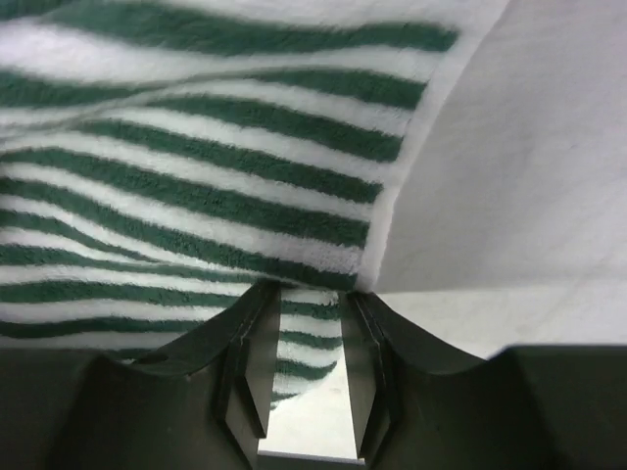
Measured in 3D, the distance from pixel (225, 116) to pixel (150, 260) is 66 mm.
The distance between the camera and pixel (150, 260) comes out to 142 mm.
The distance between the lens and pixel (601, 92) is 93 mm.
